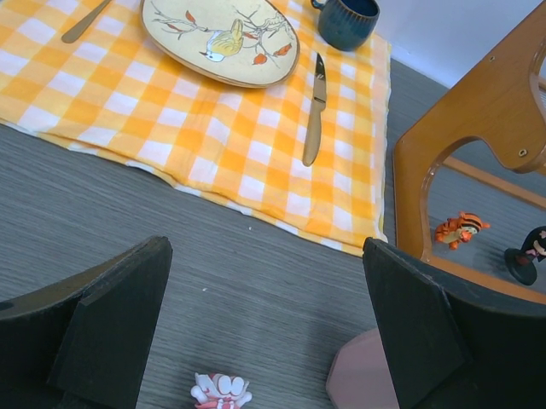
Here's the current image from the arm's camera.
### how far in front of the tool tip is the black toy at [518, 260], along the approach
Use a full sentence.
Projected onto the approach axis, the distance from the fingertips to the black toy at [518, 260] comes to 119 mm.

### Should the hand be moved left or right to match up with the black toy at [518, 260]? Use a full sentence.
In this image, the black toy at [518, 260] sits on the gripper's right.

